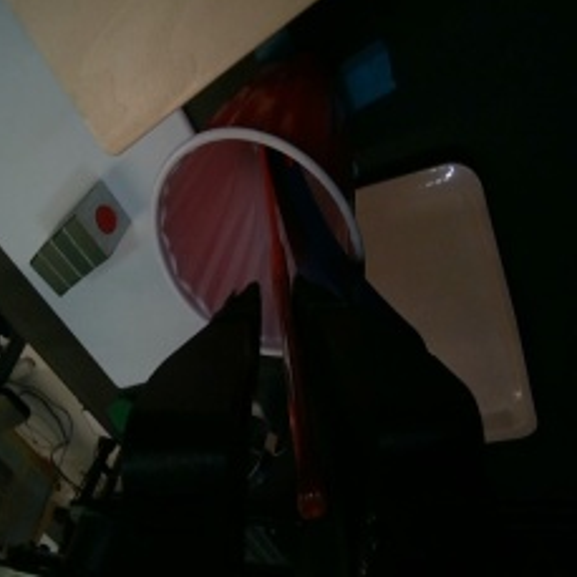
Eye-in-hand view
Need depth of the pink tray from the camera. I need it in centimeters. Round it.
about 26 cm
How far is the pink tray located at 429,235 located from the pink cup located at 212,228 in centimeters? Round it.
about 15 cm
